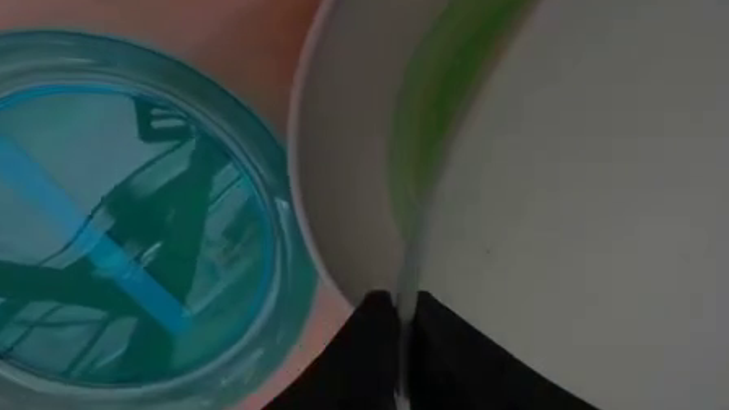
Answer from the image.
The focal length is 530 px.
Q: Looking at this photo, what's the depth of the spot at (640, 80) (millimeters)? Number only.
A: 122
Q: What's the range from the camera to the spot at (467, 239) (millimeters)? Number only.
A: 121
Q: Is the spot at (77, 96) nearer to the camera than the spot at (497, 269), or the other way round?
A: spot at (497, 269)
